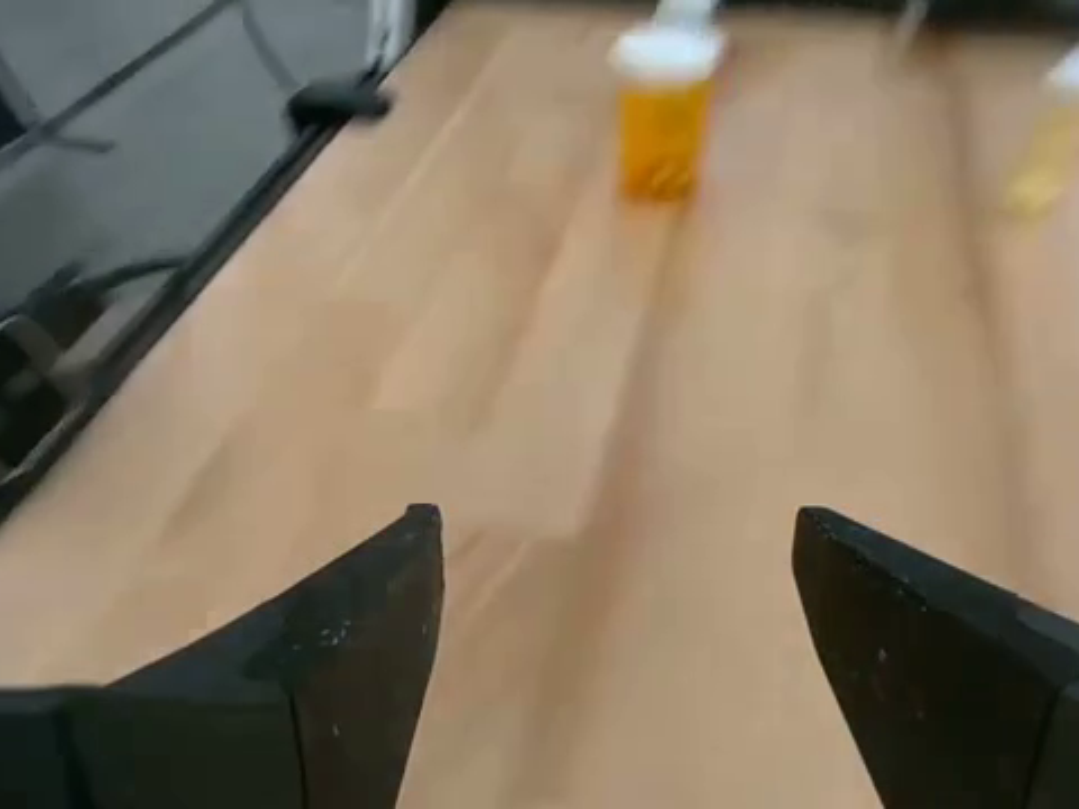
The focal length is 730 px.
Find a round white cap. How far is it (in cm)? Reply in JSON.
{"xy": [664, 55], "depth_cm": 30.6}
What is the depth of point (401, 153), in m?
0.389
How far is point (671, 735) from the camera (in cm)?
19.5
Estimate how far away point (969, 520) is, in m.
0.233
